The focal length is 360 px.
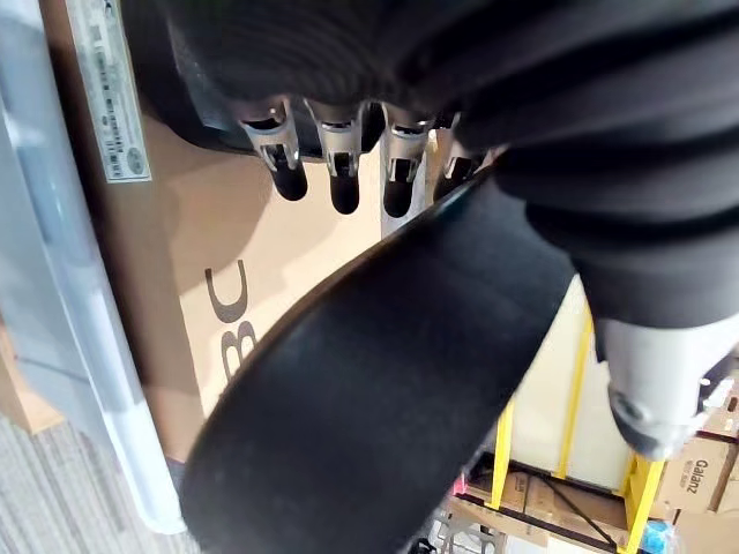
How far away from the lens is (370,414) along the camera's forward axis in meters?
0.09

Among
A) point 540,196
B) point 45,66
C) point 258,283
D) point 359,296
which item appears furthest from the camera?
point 258,283

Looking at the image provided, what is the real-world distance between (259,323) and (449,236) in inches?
8.86

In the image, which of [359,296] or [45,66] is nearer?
[359,296]

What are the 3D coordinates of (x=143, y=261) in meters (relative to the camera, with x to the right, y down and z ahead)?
(-0.145, -0.022, 0.225)

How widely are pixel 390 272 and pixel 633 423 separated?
0.08 metres

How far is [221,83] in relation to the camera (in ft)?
0.28

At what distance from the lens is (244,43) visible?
0.227 ft

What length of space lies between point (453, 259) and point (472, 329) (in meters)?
0.02

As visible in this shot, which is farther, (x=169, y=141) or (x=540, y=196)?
(x=169, y=141)

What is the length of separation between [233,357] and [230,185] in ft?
0.40

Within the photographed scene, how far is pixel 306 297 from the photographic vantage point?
91 mm

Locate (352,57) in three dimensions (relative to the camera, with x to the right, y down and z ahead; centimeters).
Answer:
(-0.4, -4.2, 6.4)

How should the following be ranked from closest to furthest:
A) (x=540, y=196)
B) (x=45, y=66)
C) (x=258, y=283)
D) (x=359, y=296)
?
(x=540, y=196)
(x=359, y=296)
(x=45, y=66)
(x=258, y=283)

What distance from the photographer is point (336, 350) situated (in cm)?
8.2

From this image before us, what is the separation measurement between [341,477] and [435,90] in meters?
0.08

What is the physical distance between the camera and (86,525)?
2.255ft

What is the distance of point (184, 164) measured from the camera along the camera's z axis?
0.21 meters

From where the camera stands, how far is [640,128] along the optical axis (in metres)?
0.05

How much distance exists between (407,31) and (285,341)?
64 millimetres

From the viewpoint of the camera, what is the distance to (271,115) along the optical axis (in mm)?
112

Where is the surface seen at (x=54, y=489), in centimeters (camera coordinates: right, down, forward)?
(-57.3, 34.5, 63.2)
